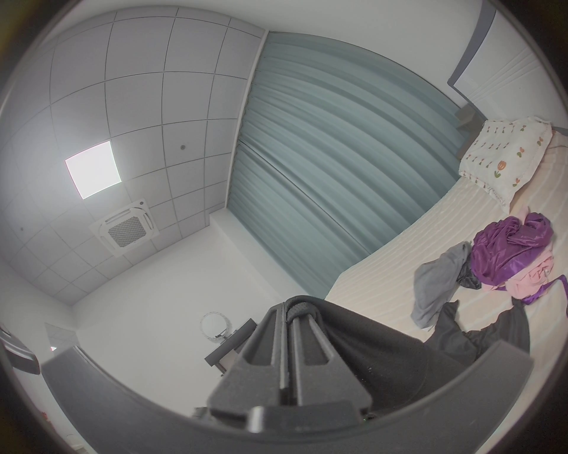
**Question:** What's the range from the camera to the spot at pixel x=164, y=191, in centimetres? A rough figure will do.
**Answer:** 192 cm

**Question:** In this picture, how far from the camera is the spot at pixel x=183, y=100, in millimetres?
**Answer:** 1233 mm

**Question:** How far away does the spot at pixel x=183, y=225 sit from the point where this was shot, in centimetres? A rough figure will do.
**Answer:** 273 cm

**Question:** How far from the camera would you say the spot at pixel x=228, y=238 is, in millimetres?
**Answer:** 3010 mm

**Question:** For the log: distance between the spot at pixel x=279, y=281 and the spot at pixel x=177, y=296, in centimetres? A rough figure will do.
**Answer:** 196 cm

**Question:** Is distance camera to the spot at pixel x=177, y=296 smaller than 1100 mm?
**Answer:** No

